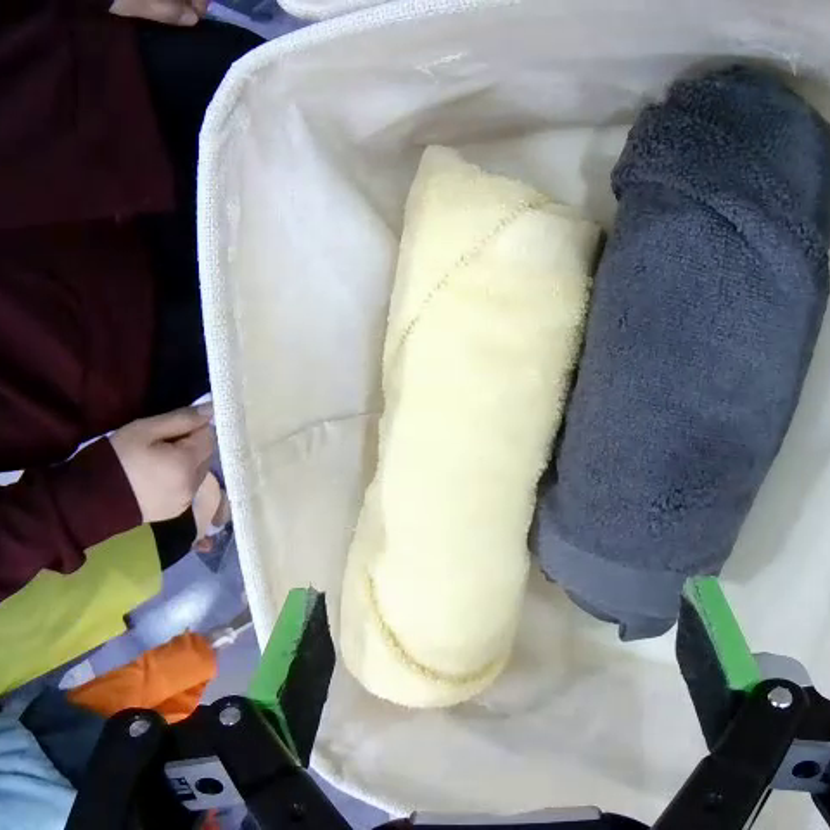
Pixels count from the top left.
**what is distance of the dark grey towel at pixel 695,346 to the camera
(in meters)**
0.184 m

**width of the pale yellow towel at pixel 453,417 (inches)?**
2.6 in

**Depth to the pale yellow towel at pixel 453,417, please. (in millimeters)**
224 mm

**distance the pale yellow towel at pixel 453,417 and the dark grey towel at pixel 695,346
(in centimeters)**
8.8 cm

